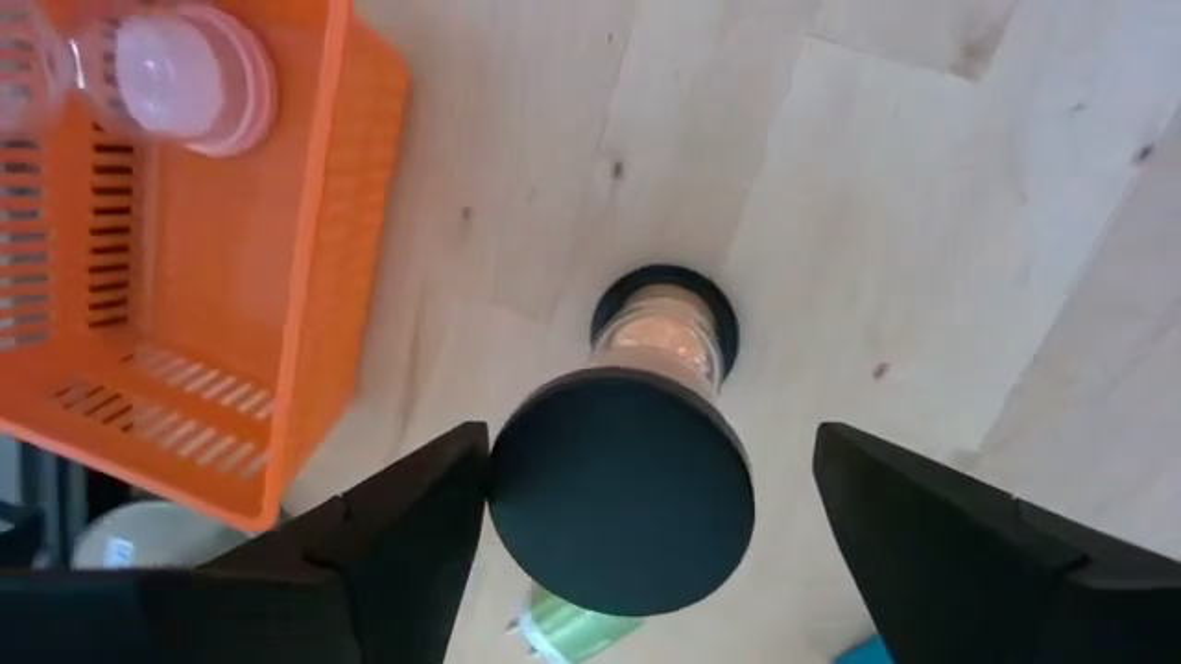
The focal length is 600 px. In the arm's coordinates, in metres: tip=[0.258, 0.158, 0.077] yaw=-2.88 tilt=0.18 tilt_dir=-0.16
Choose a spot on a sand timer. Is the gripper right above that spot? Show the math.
Sand timer: at (624, 504)
Where the gripper would land: (650, 442)
Gap right in the picture ≈ -0.001 m
Gap up in the picture ≈ -0.001 m
Picture right, in the arm's axes = (cos(yaw), sin(yaw)) = (cos(-2.88), sin(-2.88)) = (-0.966, -0.259)
Picture up, in the arm's axes = (-sin(yaw), cos(yaw)) = (0.259, -0.966)
Move = gap right × picture right + gap up × picture up = -0.001 × (-0.966, -0.259) + (-0.001) × (0.259, -0.966) = (0.001, 0.001) m
New position = tip + move = (0.258, 0.158) + (0.001, 0.001) = (0.259, 0.159) m
Distance to move = √(0.001² + 0.001²) = 0.001 m
Lined up (within 0.02 m)? 0.001 < 0.02, so yes
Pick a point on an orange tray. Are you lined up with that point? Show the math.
Orange tray: at (362, 222)
Where the gripper would land: (650, 442)
Gap right in the picture ≈ -0.087 m
Gap up in the picture ≈ 0.035 m
Picture right, in the arm's axes = (cos(yaw), sin(yaw)) = (cos(-2.88), sin(-2.88)) = (-0.966, -0.259)
Picture up, in the arm's axes = (-sin(yaw), cos(yaw)) = (0.259, -0.966)
Move = gap right × picture right + gap up × picture up = -0.087 × (-0.966, -0.259) + 0.035 × (0.259, -0.966) = (0.093, -0.011) m
New position = tip + move = (0.258, 0.158) + (0.093, -0.011) = (0.351, 0.147) m
Distance to move = √(0.093² + (-0.011)²) = 0.094 m
Lined up (within 0.02 m)? 0.094 ≥ 0.02, so no
